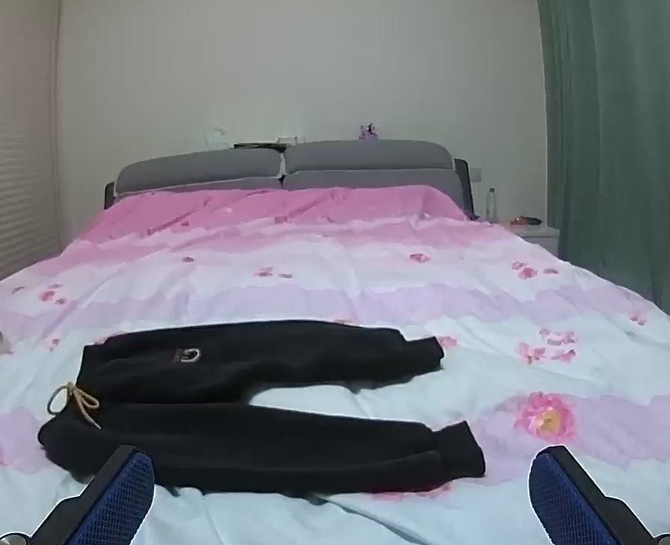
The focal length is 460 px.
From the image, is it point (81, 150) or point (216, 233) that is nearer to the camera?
point (216, 233)

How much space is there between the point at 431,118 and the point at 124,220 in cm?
171.9

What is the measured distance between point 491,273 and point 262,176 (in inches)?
60.79

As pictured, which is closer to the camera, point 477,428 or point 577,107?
point 477,428

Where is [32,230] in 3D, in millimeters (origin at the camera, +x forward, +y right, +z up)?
(2098, -1649, 265)

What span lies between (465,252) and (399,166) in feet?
4.045

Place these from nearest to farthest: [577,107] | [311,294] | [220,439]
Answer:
[220,439] < [311,294] < [577,107]

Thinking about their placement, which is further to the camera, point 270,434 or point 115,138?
point 115,138

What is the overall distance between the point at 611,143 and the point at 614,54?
436 millimetres

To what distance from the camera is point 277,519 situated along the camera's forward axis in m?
0.347

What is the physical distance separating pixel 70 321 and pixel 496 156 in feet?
7.814

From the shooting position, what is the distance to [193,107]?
2.404m

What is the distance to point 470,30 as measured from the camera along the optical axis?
2333 millimetres

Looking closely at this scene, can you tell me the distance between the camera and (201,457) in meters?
0.435

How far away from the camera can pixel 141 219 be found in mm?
1732

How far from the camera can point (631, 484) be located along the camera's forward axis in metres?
0.348

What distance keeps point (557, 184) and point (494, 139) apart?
450 millimetres

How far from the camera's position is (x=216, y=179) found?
2.210m

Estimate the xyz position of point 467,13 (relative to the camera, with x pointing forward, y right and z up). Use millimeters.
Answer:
(2308, 765, 1538)

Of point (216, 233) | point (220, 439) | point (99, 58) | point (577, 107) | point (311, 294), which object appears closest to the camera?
point (220, 439)

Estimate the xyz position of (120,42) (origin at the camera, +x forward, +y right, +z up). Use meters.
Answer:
(2.274, -1.274, 1.398)

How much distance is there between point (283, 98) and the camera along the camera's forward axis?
2.428 meters

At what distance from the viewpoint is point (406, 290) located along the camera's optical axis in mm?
878
